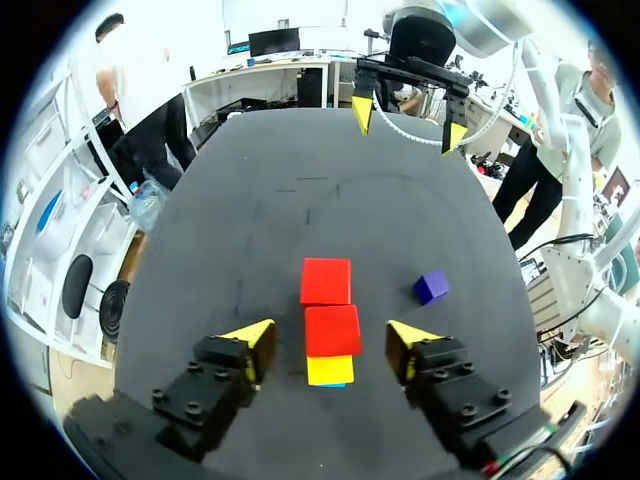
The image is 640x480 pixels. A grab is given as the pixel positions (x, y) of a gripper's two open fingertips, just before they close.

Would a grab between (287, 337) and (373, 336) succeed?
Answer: Yes

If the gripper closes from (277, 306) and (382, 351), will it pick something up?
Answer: Yes

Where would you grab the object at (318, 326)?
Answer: [[289, 318], [363, 312]]

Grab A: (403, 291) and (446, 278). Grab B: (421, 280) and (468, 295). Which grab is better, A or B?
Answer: A

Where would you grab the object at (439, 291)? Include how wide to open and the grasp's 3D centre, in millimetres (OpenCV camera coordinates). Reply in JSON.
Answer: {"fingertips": [[402, 273], [452, 289]], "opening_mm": 77, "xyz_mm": [128, 48, 250]}

